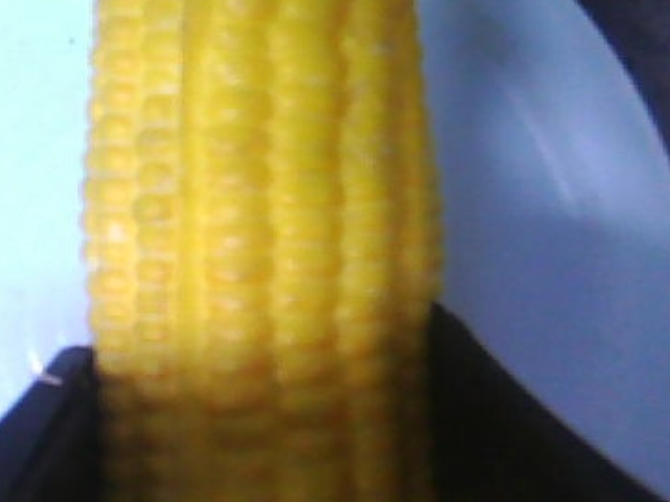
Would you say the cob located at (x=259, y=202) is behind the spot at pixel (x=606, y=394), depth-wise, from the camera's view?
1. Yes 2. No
2
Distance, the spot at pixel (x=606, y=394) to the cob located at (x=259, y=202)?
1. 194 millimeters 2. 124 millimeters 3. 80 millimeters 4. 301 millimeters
3
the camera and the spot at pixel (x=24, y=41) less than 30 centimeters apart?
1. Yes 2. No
1
